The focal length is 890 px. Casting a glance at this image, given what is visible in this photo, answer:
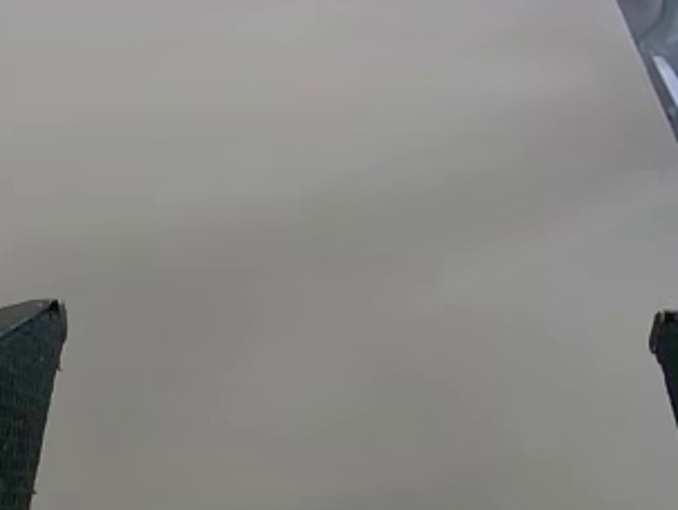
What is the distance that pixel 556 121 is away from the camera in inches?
11.73

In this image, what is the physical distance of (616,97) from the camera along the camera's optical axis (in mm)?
319

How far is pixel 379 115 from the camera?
0.958 ft

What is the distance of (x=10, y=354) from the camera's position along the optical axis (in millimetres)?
82

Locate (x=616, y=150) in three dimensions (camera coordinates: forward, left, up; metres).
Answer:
(0.284, -0.088, 0.033)

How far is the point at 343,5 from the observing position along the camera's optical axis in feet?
1.25

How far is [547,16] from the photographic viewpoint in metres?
0.38

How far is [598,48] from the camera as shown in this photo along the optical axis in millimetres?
357

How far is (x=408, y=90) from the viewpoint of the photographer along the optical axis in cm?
31.1

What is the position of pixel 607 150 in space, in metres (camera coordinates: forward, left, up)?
(0.284, -0.085, 0.033)

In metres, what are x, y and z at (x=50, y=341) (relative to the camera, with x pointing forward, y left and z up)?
(0.098, 0.032, -0.010)

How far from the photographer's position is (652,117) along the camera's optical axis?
30.7cm
